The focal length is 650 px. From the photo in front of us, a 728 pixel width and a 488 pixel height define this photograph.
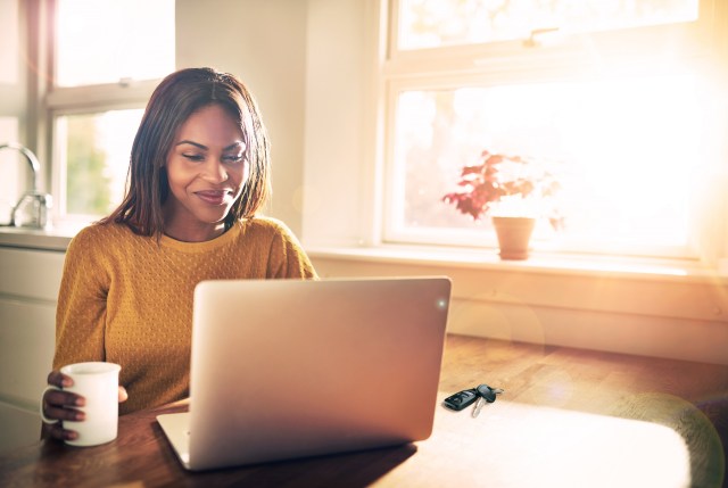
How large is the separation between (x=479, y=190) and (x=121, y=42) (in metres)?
1.98

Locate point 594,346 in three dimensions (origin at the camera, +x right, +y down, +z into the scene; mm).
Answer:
(601, 267, 1692)

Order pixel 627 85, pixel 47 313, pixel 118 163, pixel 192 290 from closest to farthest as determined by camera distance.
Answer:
1. pixel 192 290
2. pixel 627 85
3. pixel 47 313
4. pixel 118 163

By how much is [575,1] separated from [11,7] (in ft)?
8.62

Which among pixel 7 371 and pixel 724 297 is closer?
pixel 724 297

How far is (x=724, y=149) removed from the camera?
1.76 metres

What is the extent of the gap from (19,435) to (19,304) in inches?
20.9

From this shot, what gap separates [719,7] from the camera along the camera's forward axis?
69.0 inches

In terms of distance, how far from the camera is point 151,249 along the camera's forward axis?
1.33 meters

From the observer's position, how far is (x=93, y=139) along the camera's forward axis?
312 centimetres

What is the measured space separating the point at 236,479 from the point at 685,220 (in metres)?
1.60

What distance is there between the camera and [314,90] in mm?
2326

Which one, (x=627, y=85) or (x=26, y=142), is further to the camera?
(x=26, y=142)

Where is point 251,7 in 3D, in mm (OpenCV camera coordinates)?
(-401, -847, 2320)

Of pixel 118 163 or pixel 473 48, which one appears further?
pixel 118 163

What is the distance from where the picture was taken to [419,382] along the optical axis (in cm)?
84

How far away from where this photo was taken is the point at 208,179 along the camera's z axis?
4.20 feet

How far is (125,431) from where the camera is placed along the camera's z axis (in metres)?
0.89

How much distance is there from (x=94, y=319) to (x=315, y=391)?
0.68 m

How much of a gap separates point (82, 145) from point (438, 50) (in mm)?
1912

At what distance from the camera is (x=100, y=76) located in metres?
3.09

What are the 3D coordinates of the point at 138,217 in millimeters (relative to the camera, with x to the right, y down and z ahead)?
(-467, -54, 1341)

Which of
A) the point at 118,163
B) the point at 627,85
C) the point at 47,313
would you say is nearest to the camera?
the point at 627,85
